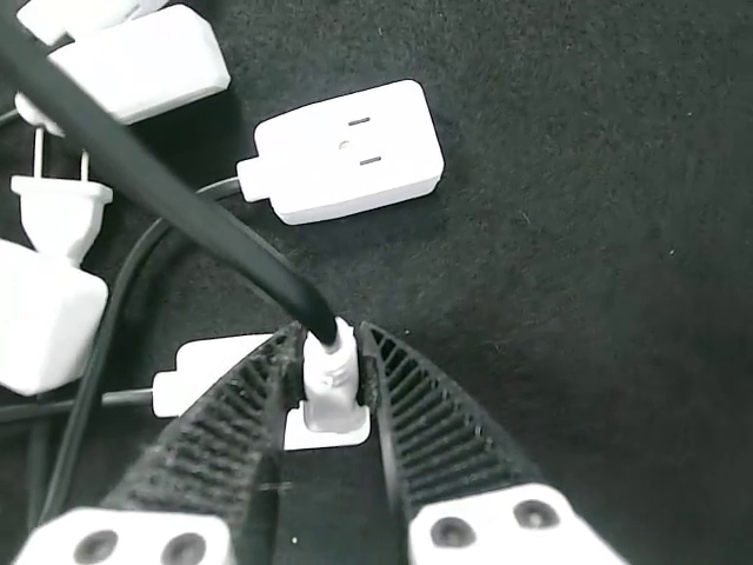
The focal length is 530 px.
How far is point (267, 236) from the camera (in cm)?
15.9
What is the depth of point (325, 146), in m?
0.146
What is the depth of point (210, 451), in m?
0.091
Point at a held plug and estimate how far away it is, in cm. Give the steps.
Position in the image: (326, 394)
Edges: (304, 381), (358, 372)
Span in the image = √((358 - 304)² + (381 - 372)²) = 55 px
True span ≈ 1.2 cm
Distance from the camera = focal length × true span / span in the image = 530 × 1.2 / 55 = 11.6 cm
